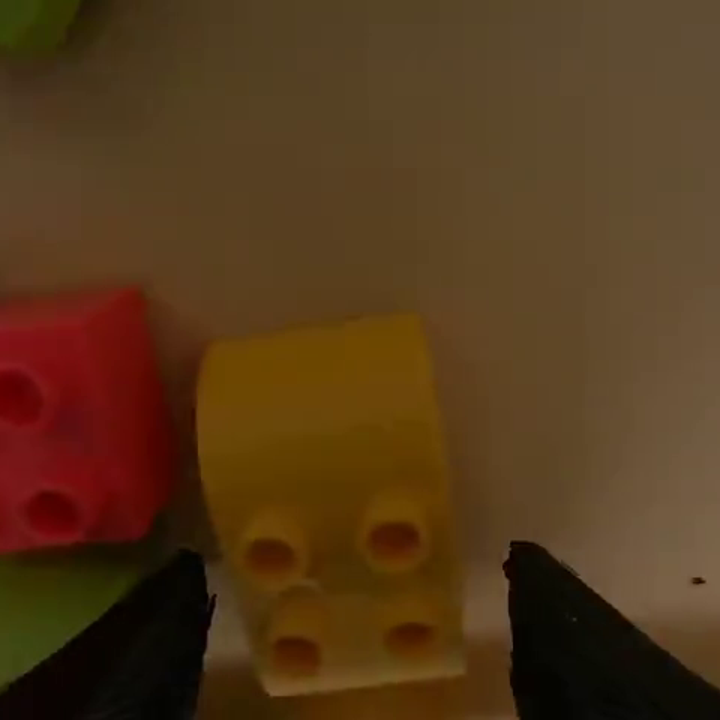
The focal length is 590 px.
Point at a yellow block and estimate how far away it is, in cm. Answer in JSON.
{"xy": [323, 453], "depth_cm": 7.7}
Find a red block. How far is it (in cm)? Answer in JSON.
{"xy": [20, 434], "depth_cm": 7.2}
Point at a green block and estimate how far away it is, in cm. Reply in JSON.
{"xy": [9, 26], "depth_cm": 6.3}
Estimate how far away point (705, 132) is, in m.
0.080
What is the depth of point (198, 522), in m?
0.099
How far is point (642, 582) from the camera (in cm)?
10.5
